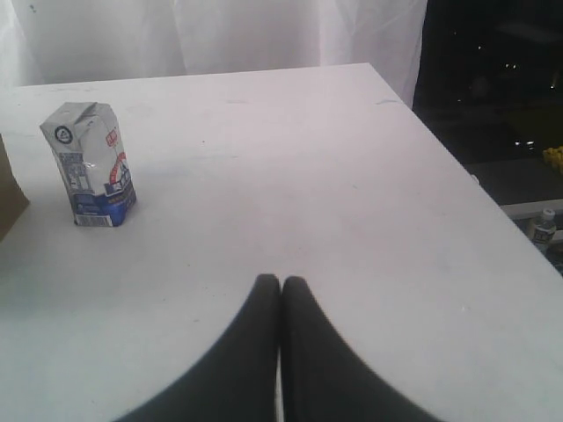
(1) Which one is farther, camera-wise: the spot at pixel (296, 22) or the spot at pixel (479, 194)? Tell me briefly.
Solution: That would be the spot at pixel (296, 22).
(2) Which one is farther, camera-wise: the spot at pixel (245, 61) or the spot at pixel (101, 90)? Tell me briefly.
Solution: That would be the spot at pixel (245, 61).
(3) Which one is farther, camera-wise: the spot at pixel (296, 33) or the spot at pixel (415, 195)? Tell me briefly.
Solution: That would be the spot at pixel (296, 33).
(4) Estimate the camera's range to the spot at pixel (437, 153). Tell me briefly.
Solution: 47.4 cm from the camera.
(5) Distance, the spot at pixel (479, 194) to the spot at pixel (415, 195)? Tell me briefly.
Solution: 5.9 cm
